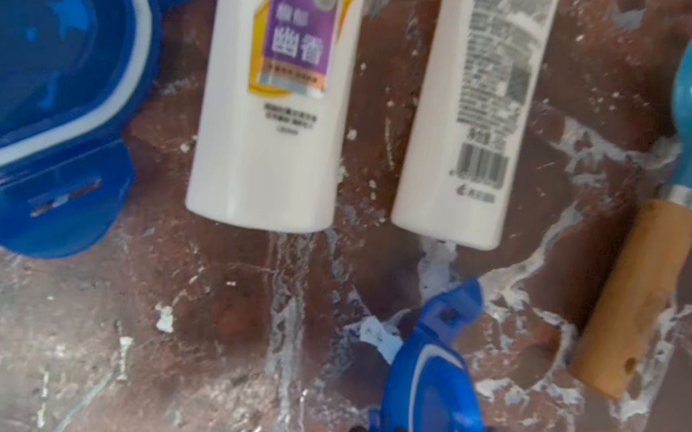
> How far does the camera sit from the white bottles near [282, 54] (centimetres)?
Approx. 10.5 cm.
> Estimate the distance from the camera to the point at [433, 197]. Measure in centimetres.
Approx. 12.8 cm.
> Tell me if the point at [637, 243] is nearer to the camera than 30 cm. Answer yes or no.
Yes.
> what depth is the point at [31, 93] at
Measure in centimetres.
Approx. 11.2 cm.
> So how far away from us is the point at [551, 44] in this picture (centimetres)?
Approx. 16.1 cm.
> From the camera, how far is the point at [316, 212] (centimetres)?
Approx. 11.6 cm.
